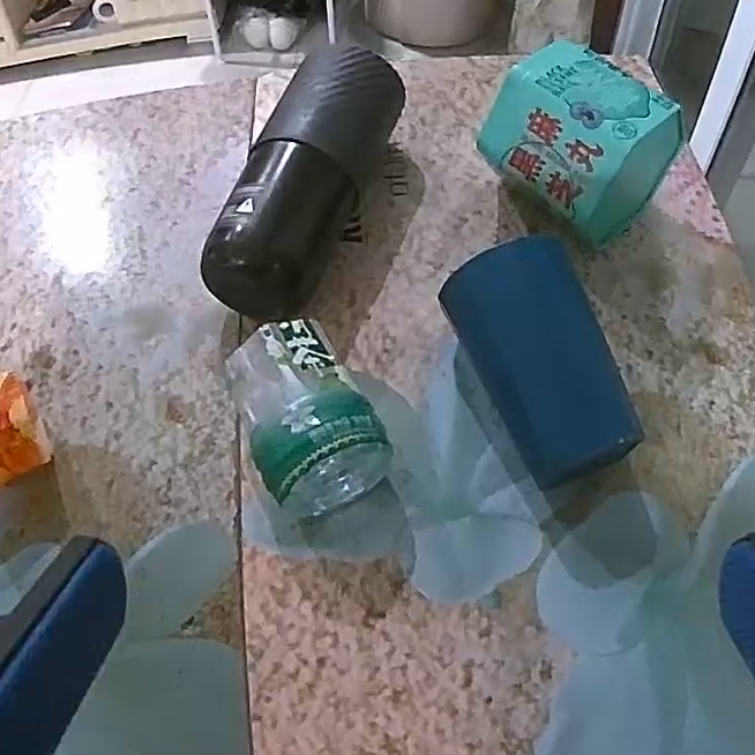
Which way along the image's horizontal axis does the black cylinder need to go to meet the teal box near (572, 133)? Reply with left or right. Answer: Right
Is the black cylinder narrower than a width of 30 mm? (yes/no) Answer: No
